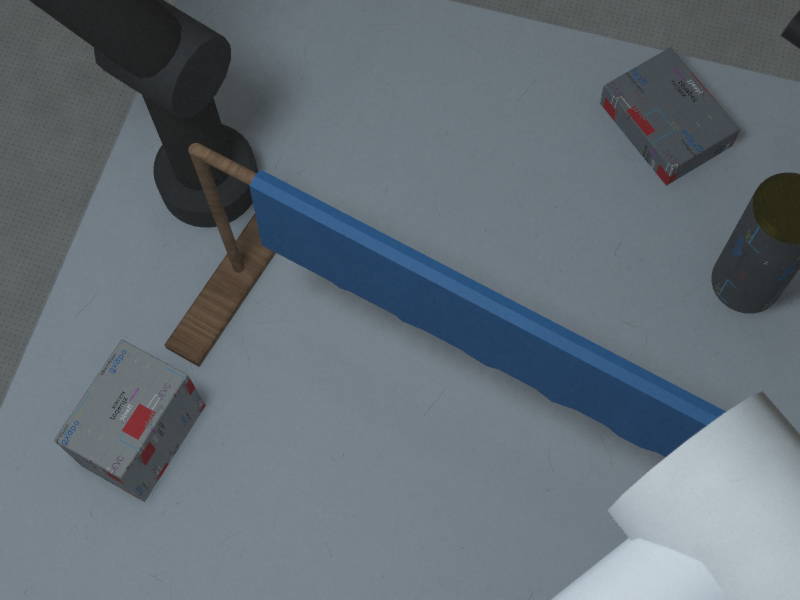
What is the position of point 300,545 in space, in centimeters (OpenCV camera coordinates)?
(-7.0, 17.4, 85.7)

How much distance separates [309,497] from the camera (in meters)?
0.869

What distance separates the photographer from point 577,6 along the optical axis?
6.641 ft

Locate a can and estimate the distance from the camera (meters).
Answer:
(761, 248), 0.815 meters

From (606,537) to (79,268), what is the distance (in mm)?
448

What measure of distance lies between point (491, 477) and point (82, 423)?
0.289 meters

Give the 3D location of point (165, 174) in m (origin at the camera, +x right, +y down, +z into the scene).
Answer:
(-0.180, -0.096, 0.930)

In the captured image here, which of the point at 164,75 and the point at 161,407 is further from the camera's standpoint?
the point at 161,407

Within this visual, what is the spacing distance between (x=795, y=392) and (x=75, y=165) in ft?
4.426

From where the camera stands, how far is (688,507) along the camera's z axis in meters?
0.370

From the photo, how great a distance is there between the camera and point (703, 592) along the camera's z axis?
0.368 m

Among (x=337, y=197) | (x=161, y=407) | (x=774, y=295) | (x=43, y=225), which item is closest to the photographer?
(x=161, y=407)

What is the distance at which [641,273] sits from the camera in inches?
36.56

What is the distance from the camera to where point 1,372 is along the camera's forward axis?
180.4 centimetres

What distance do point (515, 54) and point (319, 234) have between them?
0.341m

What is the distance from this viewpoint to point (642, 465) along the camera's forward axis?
0.873 metres

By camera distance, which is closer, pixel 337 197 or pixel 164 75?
pixel 164 75

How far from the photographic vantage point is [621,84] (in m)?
0.959
